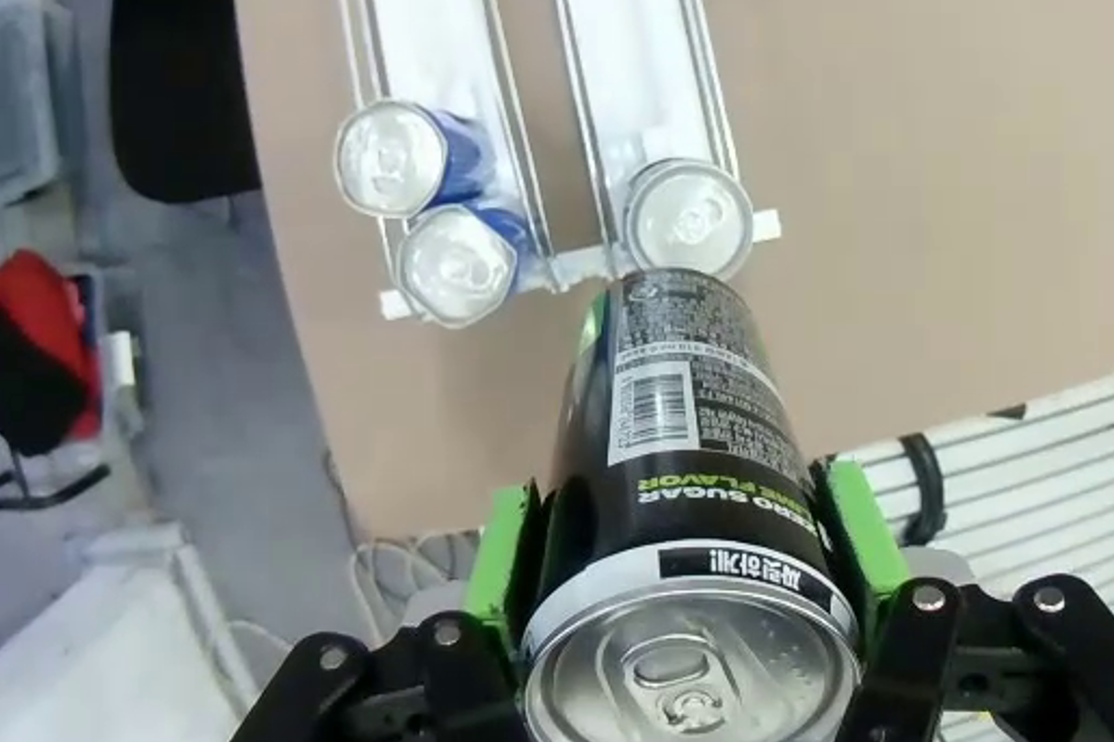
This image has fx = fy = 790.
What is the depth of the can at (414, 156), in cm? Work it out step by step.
Physical size ≈ 4.7 cm
Edges: (414, 104), (414, 213)
Size in pixels = 213 - 104 = 109 px
Depth = focal length × physical size / size in pixels = 790 × 4.7 / 109 = 34.1 cm
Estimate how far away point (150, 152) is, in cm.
93.2
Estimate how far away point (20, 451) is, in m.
1.134
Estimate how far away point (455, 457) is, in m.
0.490
